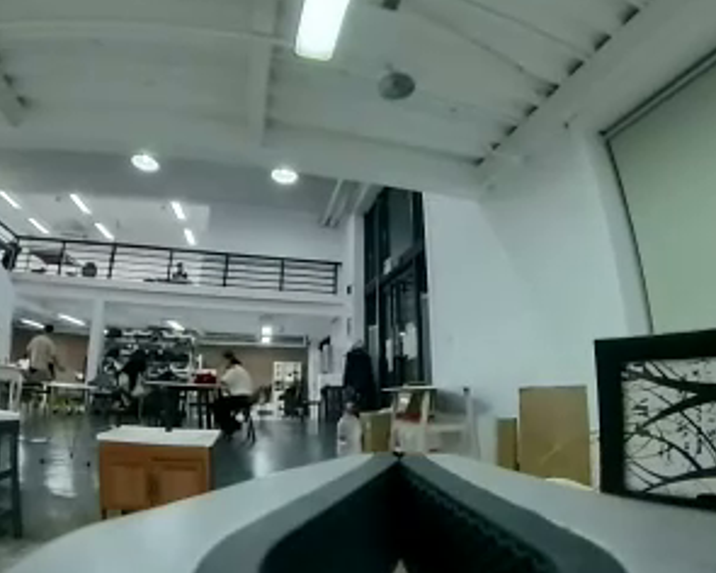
**How much extra depth does the point at (234, 321) have over the point at (163, 71)? Measure in meters.**
3.59

**Tell me if the point at (540, 253) is nearer to the camera than 4.8 m. Reply YES or NO.**
YES

**How much distance lies between the point at (192, 132) and the point at (234, 321), point to point? Measure in meters.**
3.64

**depth from camera for the point at (702, 163)
Measure in meters.**
1.43

